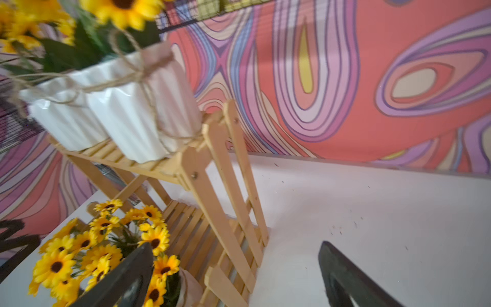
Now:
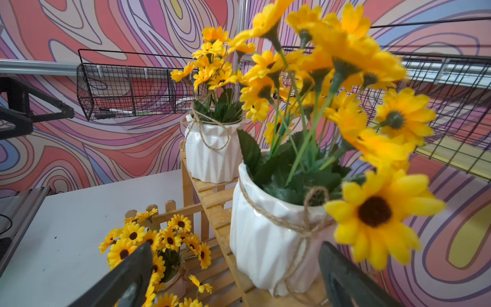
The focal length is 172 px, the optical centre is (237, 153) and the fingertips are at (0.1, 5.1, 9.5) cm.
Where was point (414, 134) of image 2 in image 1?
out of view
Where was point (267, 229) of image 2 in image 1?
[114, 96]
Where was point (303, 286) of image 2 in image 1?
[183, 128]
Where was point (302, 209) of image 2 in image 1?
[120, 58]
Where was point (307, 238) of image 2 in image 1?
[144, 81]
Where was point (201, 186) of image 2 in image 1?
[92, 151]
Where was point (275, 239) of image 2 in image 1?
[124, 99]
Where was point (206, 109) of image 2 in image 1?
[31, 70]
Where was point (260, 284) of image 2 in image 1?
[155, 155]
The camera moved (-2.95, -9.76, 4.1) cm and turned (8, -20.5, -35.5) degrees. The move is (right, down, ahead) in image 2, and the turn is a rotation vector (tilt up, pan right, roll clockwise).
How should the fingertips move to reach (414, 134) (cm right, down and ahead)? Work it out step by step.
Match in image 1: out of view, so can't triangulate
Estimated depth ≈ 10.3 cm
Right of the camera = (x − centre x) × depth / focal length = (414 − 237) × 10.3 / 172 = 10.6 cm
Down from the camera = (y − centre y) × depth / focal length = (134 − 153) × 10.3 / 172 = -1.1 cm
From the fingertips = (right, down, depth) − fingertips = (10.6, -1.1, 10.3) − (0.1, 5.1, 9.5) = (10.5, -6.2, 0.8) cm
Between the fingers? no
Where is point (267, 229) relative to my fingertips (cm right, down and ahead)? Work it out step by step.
Match in image 1: (114, 96)
Lens distortion: small
Corrected for the turn = (114, 96) rotated by (-8, 20.5, 35.5) degrees = (229, 93)
Shift in y = 93 − 229 = -136 px
Pixels from centre = 93 − 153 = -60 px
Depth = (focal length × move down − pixels from centre × move ahead) / shift = (172 × (-9.76) − (-60) × 4.1) / (-136) = (-1678.72 − (-246)) / (-136) = -1432.72 / (-136) = 10.5 cm
Right of the camera ≈ 1.9 cm
Down from the camera ≈ 4.3 cm
From the fingertips = (right, down, depth) − fingertips = (1.9, 4.3, 10.5) − (0.1, 5.1, 9.5) = (1.8, -0.8, 1.0) cm
Between the fingers? maybe
